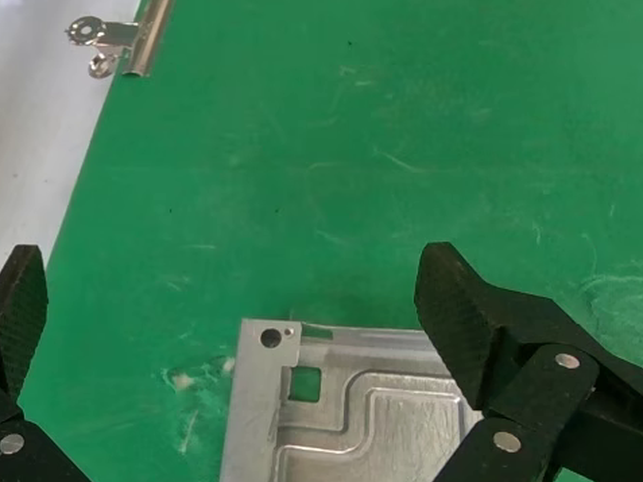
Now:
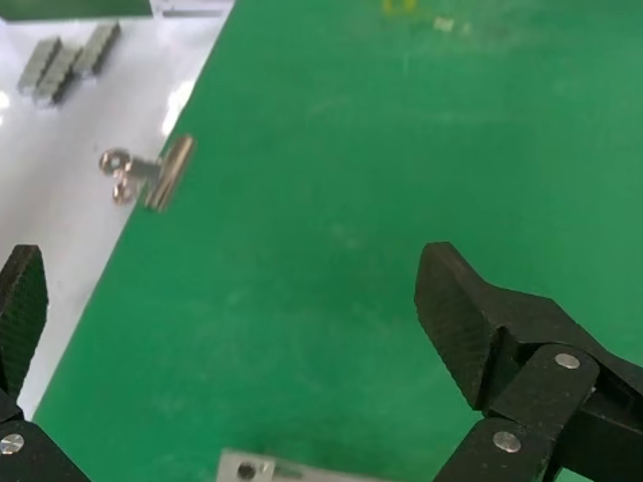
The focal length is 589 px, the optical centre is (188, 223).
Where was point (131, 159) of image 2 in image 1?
[103, 26]
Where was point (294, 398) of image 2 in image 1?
[314, 256]
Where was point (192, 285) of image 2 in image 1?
[187, 151]
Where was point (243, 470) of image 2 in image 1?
[267, 337]
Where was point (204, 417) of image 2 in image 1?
[216, 288]
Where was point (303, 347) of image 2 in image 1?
[319, 201]
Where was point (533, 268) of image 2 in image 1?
[573, 83]
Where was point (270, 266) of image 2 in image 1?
[272, 119]
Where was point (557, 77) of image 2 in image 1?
out of view
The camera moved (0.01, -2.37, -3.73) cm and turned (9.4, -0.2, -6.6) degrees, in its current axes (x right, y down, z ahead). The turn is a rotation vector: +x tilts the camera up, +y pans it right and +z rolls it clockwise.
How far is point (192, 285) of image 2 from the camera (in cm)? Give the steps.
In image 1: (187, 151)
Lens distortion: small
Corrected for the turn = (187, 151) rotated by (-9.4, 0.2, 6.6) degrees = (192, 248)
Shift in y = 248 - 285 = -37 px
Pixels from centre = 248 - 223 = 25 px
Depth = (focal length * move down - pixels from centre * move ahead) / shift = (589 * (-2.37) - 25 * (-3.73)) / (-37) = (-1395.93 - (-93.25)) / (-37) = -1302.68 / (-37) = 35.2 cm
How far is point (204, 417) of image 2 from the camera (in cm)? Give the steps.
In image 1: (216, 288)
Lens distortion: small
Corrected for the turn = (216, 288) rotated by (-9.4, 0.2, 6.6) degrees = (205, 391)
Shift in y = 391 - 417 = -26 px
Pixels from centre = 391 - 223 = 168 px
Depth = (focal length * move down - pixels from centre * move ahead) / shift = (589 * (-2.37) - 168 * (-3.73)) / (-26) = (-1395.93 - (-626.64)) / (-26) = -769.29 / (-26) = 29.6 cm
